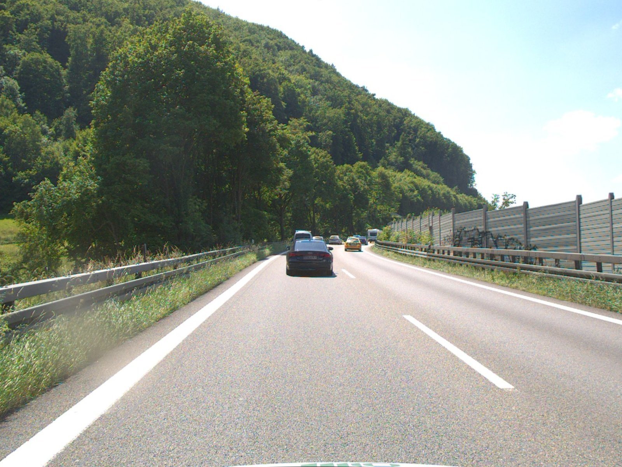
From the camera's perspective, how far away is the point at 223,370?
708cm

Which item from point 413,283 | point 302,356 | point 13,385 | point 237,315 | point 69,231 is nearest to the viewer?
point 13,385

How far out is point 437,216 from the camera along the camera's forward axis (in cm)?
4419

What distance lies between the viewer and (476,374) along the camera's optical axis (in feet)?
23.2

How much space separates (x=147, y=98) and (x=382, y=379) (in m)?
38.9

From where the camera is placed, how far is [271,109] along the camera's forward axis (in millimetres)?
66704

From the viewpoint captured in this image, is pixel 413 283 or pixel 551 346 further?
pixel 413 283

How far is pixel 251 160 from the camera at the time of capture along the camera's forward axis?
200ft

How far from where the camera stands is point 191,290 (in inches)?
588

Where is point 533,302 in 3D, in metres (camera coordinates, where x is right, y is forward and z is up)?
(5.48, 15.39, -1.61)

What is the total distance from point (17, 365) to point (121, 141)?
124ft

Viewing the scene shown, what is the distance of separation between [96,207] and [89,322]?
32.7 m

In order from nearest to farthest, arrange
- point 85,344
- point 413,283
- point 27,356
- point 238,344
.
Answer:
point 27,356, point 85,344, point 238,344, point 413,283

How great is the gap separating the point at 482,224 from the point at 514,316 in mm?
24149

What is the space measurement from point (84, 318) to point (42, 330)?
1.36 m

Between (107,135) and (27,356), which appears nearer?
(27,356)

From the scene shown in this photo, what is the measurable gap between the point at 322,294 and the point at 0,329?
11.3 m

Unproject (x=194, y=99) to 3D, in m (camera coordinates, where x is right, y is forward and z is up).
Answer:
(-7.89, 42.79, 8.72)

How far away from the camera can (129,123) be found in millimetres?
41335

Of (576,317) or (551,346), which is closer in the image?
(551,346)

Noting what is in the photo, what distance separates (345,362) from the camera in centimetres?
771

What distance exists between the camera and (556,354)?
27.3 feet

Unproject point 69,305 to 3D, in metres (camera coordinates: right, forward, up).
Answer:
(-3.15, 8.23, -0.90)
